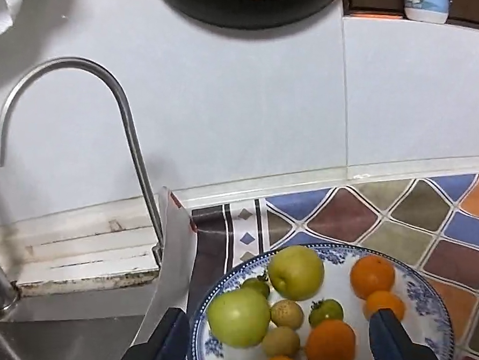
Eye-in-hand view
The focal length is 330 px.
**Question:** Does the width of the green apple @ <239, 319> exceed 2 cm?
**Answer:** yep

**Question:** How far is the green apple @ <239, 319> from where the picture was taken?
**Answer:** The green apple @ <239, 319> sits about 23.9 cm away.

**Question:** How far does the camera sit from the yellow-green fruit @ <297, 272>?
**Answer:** That's 27.9 cm.

